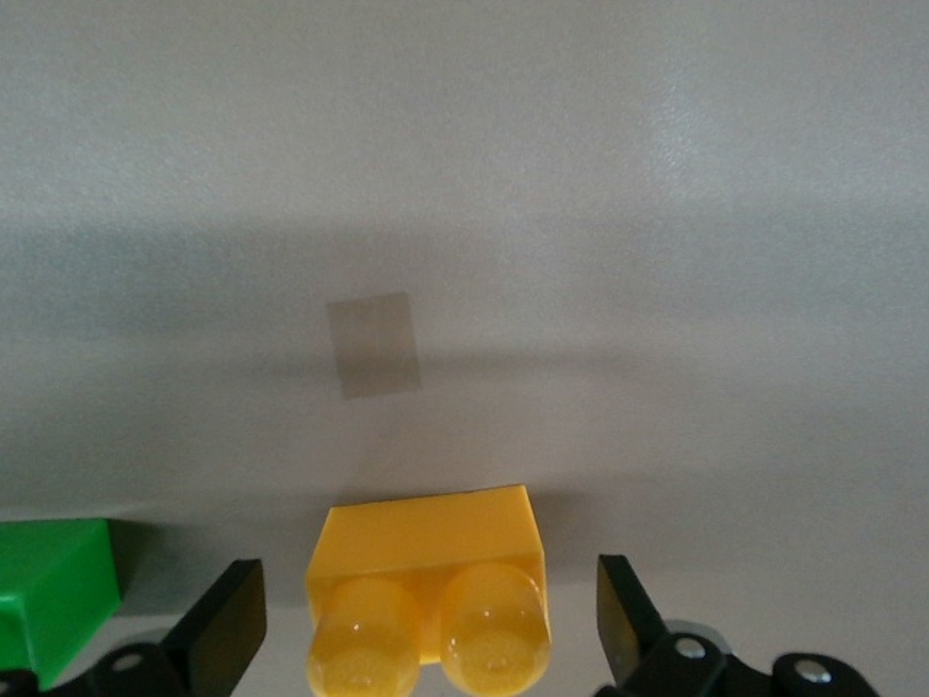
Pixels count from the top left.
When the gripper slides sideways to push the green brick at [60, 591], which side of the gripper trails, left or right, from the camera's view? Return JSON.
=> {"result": "right"}
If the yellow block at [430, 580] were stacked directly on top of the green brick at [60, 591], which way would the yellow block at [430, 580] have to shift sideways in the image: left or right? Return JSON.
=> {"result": "left"}
